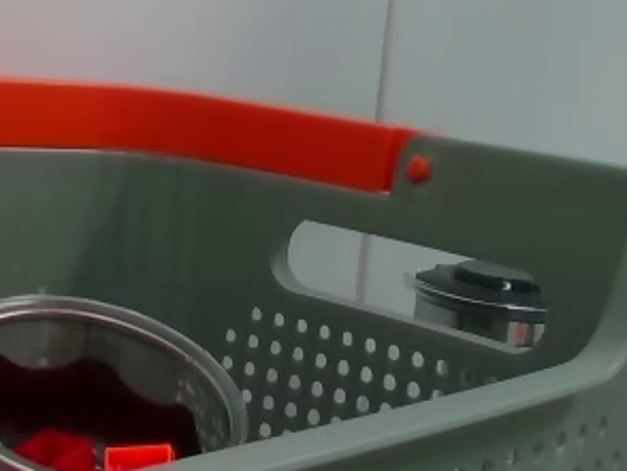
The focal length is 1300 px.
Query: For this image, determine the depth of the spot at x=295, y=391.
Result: 45.7 centimeters
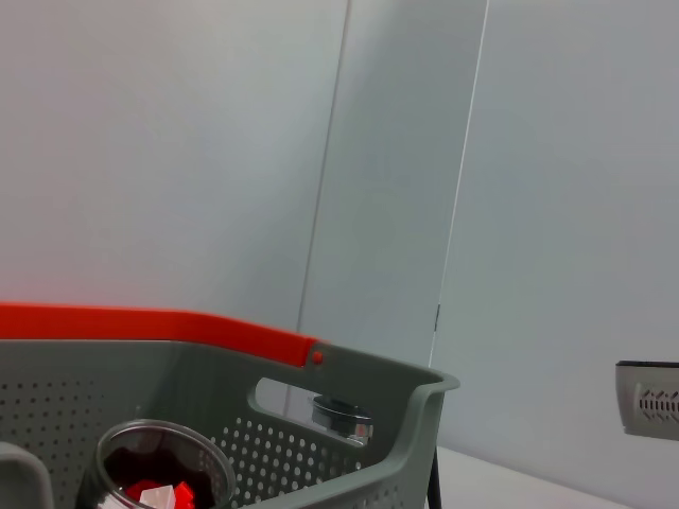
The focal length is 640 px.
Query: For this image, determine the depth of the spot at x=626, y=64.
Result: 89.6 centimeters
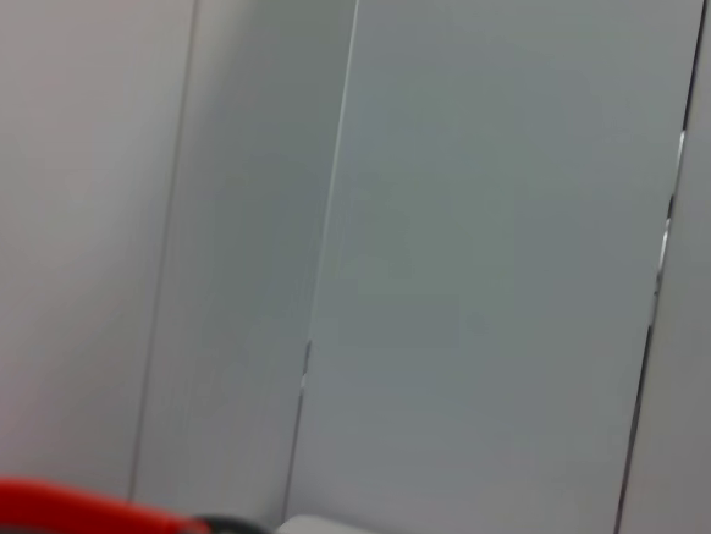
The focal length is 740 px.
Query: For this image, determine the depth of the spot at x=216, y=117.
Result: 62.6 centimeters
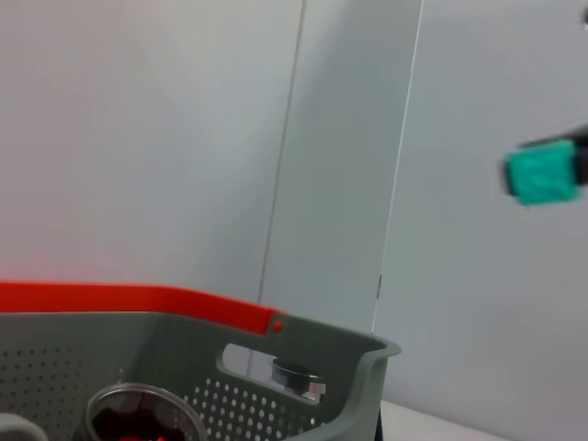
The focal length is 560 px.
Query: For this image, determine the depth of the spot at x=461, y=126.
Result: 96.3 centimeters
